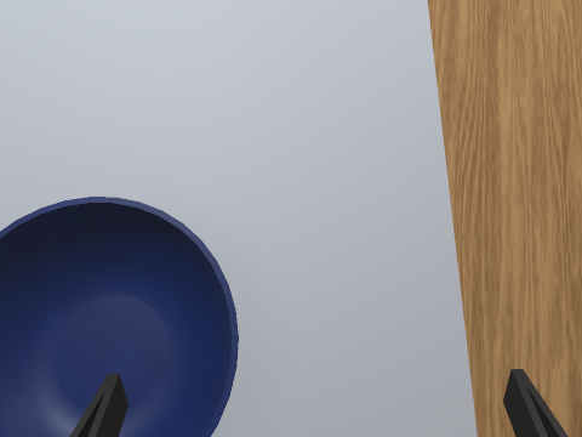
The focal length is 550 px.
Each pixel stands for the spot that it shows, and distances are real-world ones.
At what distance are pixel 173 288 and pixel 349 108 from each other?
140mm

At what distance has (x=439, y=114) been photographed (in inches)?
12.19

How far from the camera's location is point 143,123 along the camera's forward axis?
32.1cm

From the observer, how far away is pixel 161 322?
0.921ft

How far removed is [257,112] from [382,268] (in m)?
0.115

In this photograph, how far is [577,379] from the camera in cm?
26.5

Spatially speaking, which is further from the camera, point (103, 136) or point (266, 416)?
point (103, 136)

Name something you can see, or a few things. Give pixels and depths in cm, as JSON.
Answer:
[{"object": "bowl", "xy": [83, 327], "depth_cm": 28.3}]

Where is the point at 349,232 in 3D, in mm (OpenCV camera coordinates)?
(31, 7, 292)

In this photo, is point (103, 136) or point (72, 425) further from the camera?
point (103, 136)

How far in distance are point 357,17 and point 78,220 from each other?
0.199 m

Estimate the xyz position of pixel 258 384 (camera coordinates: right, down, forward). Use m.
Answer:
(-0.016, 0.082, 0.272)

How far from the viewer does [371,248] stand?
28.9 centimetres

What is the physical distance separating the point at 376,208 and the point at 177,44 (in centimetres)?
15.8

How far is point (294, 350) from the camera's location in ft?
0.906

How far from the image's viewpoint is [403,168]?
0.989 feet

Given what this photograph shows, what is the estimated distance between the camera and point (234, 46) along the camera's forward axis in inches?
13.08

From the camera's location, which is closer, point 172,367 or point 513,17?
point 172,367
